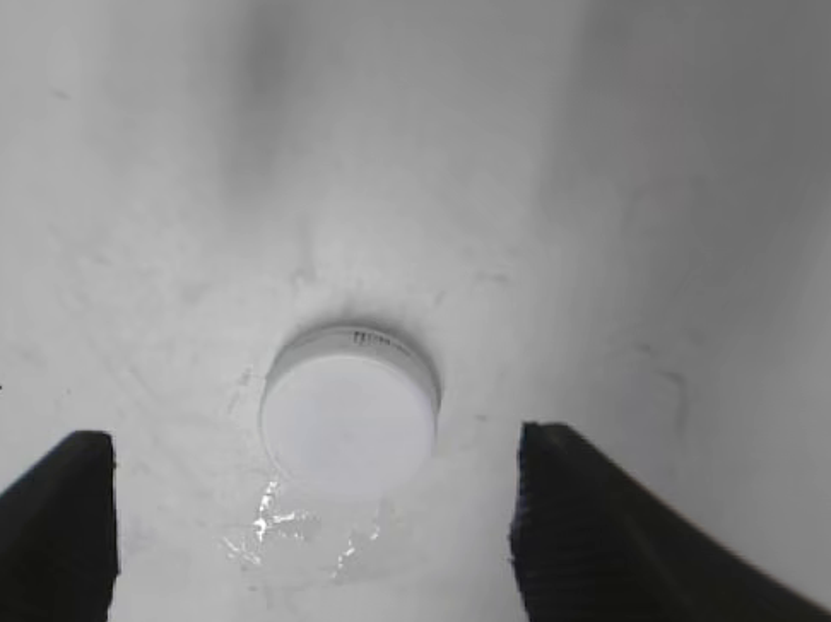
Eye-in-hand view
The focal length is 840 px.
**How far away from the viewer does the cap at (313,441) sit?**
Depth: 18.2 cm.

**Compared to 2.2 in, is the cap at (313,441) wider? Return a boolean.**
False

